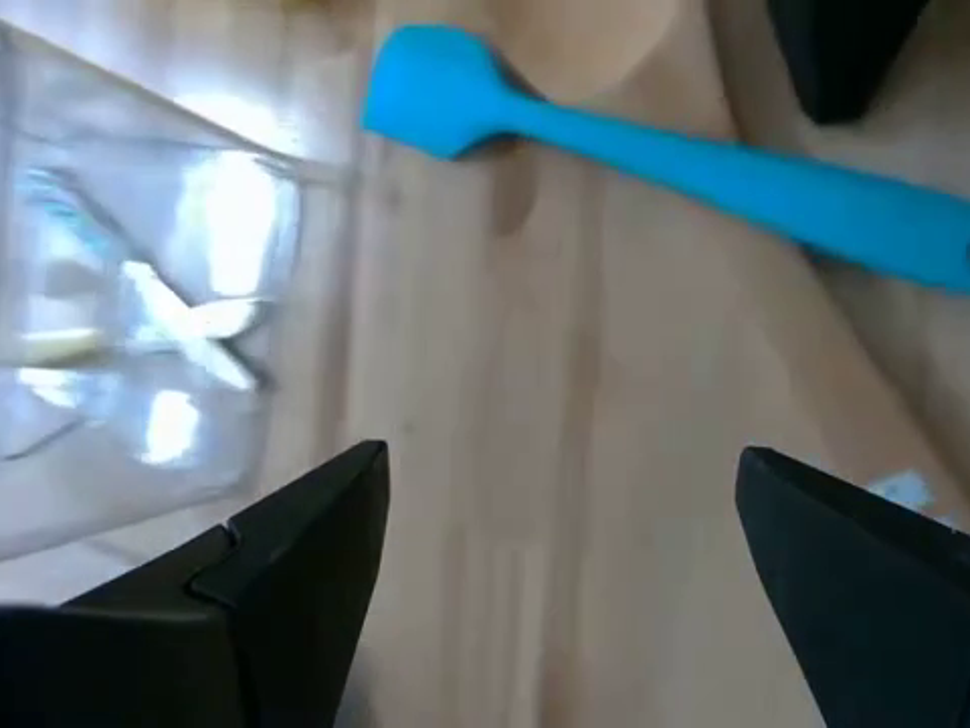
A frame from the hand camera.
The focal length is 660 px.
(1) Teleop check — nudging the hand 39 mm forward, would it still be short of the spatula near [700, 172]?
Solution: Yep
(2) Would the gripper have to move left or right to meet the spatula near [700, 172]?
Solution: Right
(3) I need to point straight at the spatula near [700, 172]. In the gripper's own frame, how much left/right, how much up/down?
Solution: Right 40 mm / up 46 mm
